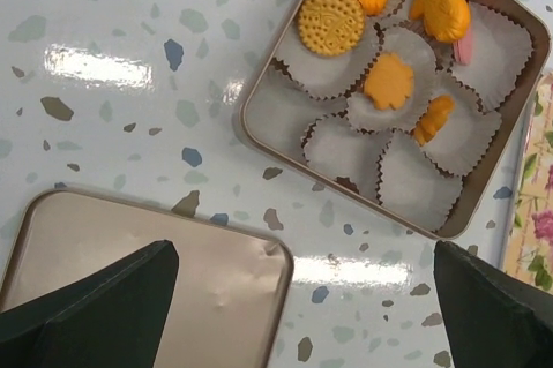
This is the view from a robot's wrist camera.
Q: If the image were spun a whole turn in its own plane, would the paper cup at pixel (415,189) lie to the left or right of the cookie at pixel (329,15)?
A: right
Q: Where would you grab the paper cup at pixel (415,189), its left or right side, to pull it out toward the nearest side edge of the image?
A: right
